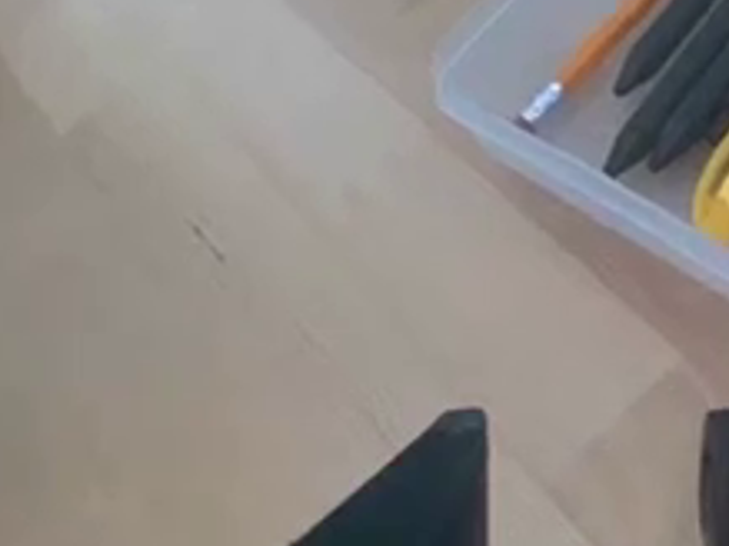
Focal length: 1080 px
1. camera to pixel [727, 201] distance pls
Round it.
Approximately 25 centimeters.
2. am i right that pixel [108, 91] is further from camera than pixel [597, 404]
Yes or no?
Yes.
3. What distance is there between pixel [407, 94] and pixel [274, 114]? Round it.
Approximately 5 centimeters.
